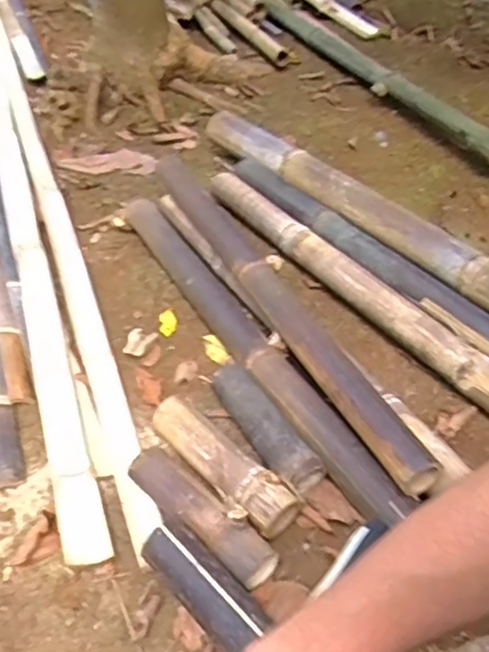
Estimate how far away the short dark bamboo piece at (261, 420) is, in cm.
91.1
